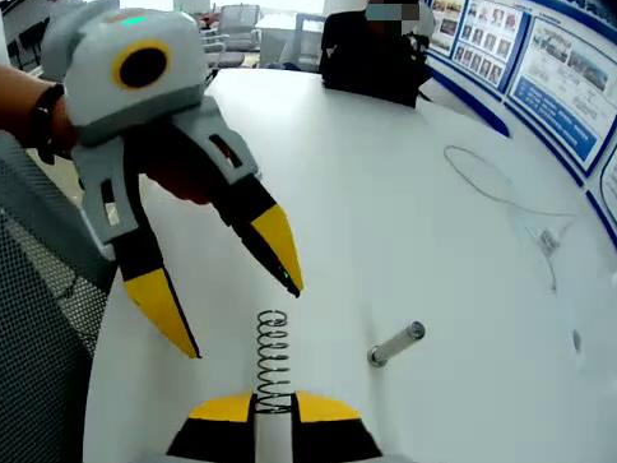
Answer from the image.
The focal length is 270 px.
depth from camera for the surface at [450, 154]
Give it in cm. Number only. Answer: 44.5
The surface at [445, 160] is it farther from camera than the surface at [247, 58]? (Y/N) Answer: N.
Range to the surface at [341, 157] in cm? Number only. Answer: 34.6
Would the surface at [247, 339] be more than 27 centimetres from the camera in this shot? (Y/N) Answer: N.
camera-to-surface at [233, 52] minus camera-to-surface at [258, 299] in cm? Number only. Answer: 179.1
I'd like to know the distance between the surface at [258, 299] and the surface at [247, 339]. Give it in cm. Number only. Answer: 3.3
